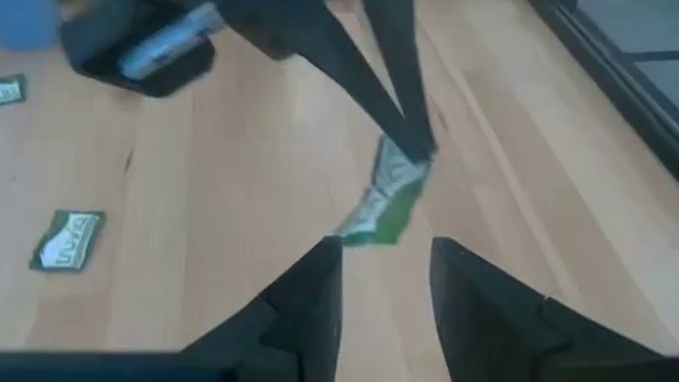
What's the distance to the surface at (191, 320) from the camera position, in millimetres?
Around 310 millimetres
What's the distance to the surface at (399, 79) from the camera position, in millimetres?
Around 151 millimetres
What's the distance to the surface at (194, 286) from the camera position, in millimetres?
Around 326 millimetres
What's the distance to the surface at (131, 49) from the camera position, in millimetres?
Around 174 millimetres
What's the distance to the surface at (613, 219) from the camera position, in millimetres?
Around 386 millimetres
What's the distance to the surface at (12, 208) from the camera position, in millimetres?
Around 359 millimetres
